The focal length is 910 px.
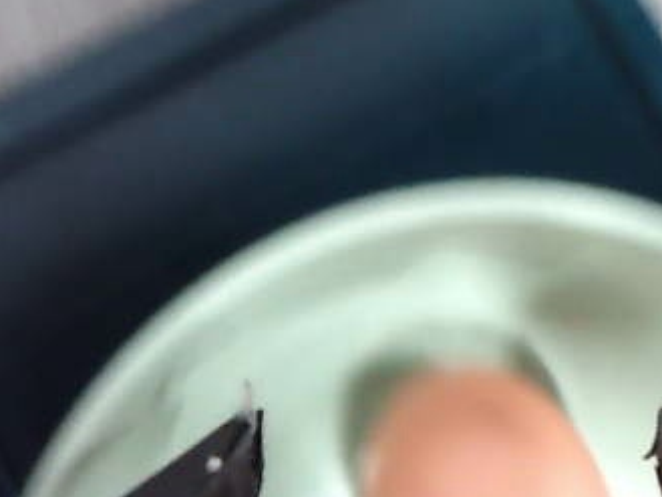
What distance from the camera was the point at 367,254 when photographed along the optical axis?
5.32 inches

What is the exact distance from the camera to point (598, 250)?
133mm

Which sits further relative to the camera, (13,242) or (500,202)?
(13,242)

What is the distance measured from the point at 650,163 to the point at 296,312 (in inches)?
3.29

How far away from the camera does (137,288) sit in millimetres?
186

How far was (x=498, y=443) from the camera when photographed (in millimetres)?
151

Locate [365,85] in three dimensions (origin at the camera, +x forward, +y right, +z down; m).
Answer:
(0.187, 0.007, -0.033)

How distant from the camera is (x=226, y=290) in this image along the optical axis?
12.7 centimetres

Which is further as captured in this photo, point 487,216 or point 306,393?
point 306,393

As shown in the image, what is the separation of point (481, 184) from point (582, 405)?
0.048 meters

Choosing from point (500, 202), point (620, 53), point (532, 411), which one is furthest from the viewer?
point (620, 53)

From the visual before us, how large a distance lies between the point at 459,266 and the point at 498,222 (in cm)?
2.0

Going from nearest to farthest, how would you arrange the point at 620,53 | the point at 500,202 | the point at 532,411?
the point at 500,202 < the point at 532,411 < the point at 620,53

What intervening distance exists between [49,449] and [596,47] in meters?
0.133

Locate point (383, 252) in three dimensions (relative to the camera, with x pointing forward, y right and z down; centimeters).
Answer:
(13.6, 0.8, 0.1)

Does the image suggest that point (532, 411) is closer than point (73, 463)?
No

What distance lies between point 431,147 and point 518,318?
43 mm

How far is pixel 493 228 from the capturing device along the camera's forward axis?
132 mm

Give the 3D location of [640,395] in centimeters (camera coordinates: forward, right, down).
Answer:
(15.7, 5.5, 2.6)

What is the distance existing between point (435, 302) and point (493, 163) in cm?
4.0

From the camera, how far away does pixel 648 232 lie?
0.124 m

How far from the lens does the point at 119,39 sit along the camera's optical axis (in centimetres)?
18.9

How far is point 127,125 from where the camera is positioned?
0.622 feet
